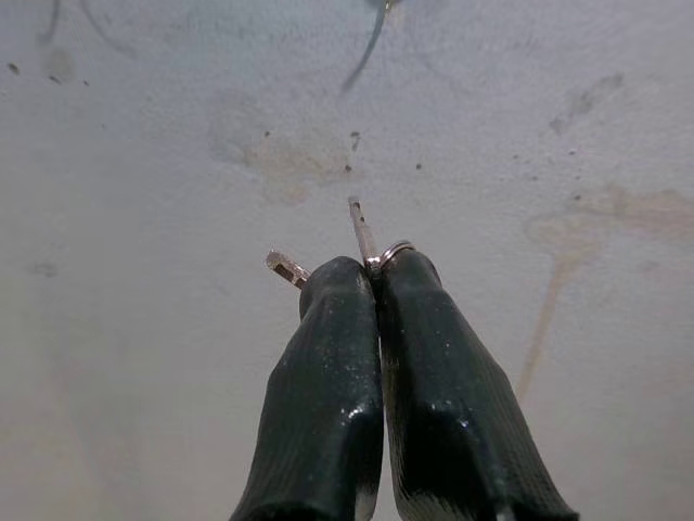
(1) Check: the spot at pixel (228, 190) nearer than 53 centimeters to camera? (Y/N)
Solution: Y
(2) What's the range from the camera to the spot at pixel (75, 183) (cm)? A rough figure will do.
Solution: About 39 centimeters
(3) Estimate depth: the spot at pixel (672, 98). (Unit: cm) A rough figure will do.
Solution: About 29 centimeters
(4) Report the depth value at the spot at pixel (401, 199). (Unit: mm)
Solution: About 350 millimeters
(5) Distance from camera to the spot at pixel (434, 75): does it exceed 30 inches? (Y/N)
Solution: N
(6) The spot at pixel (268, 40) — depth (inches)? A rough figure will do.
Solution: About 13 inches
